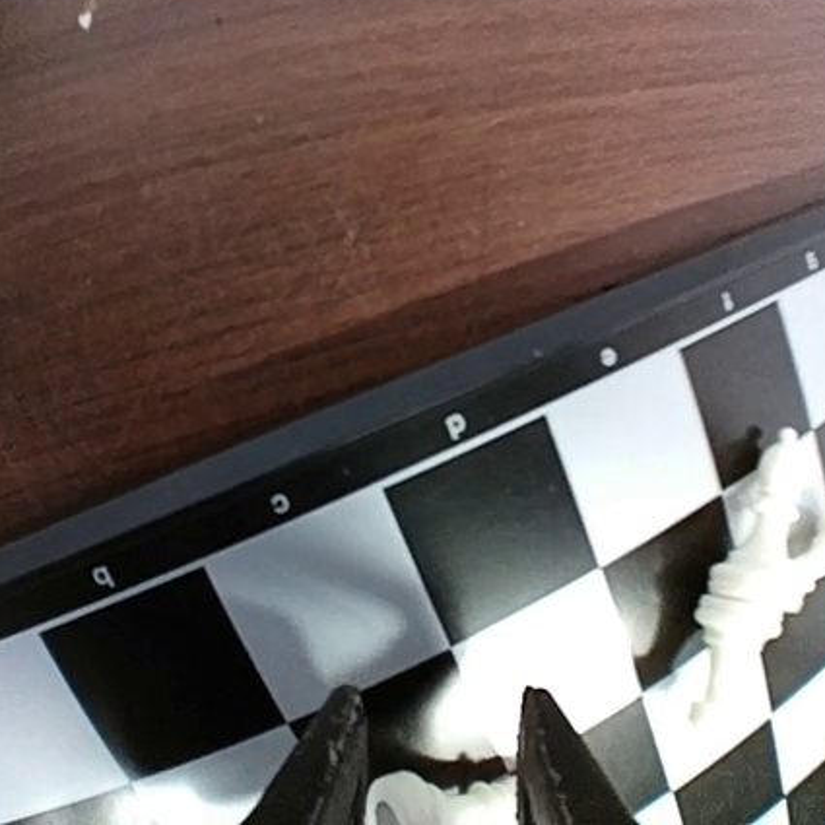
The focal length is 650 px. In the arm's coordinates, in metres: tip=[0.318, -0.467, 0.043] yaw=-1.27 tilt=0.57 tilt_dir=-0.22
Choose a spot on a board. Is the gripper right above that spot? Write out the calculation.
Board: pixel (503, 523)
Spot straight below the gripper: (420, 684)
Offset right in the image: about 0.014 m
Offset up in the image: about 0.029 m
Image right, in the arm's axes = (cos(yaw), sin(yaw)) = (cos(-1.27), sin(-1.27)) = (0.296, -0.955)
Image up, in the arm's axes = (-sin(yaw), cos(yaw)) = (0.955, 0.296)
Move = offset right * image right + offset up * image up = 0.014 * (0.296, -0.955) + 0.029 * (0.955, 0.296) = (0.032, -0.005) m
Target = tip + move = (0.318, -0.467) + (0.032, -0.005) = (0.350, -0.472) m
Length of the move = sqrt(0.032^2 + (-0.005)^2) = 0.032 m
Lined up (within 0.02 m)? 0.032 >= 0.02, so no
